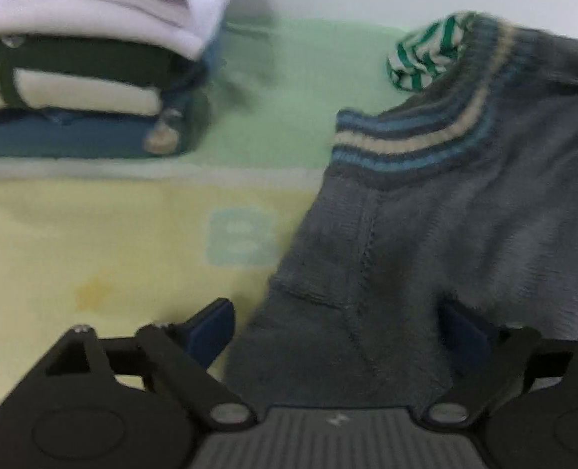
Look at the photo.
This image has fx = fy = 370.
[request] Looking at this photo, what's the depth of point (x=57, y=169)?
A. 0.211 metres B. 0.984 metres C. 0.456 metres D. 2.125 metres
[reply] A. 0.211 metres
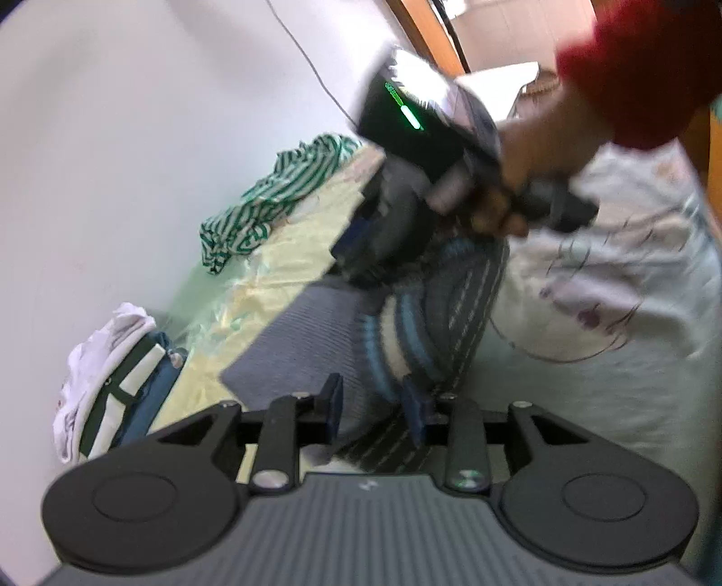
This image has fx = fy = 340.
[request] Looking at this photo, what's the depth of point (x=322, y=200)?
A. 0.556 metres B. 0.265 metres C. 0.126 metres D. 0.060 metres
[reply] A. 0.556 metres
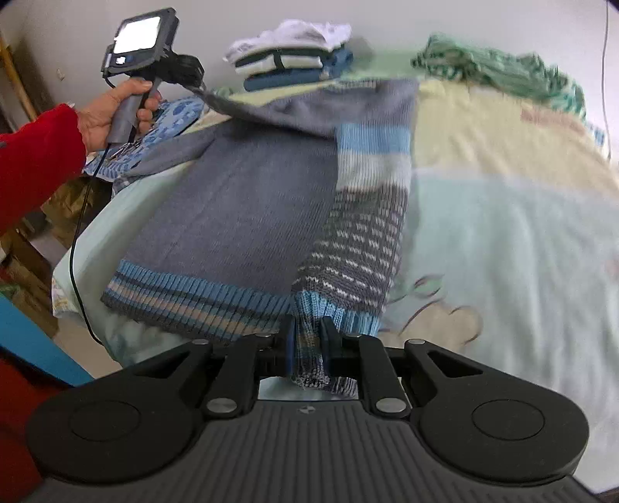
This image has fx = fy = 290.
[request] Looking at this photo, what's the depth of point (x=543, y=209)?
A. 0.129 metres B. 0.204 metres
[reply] B. 0.204 metres
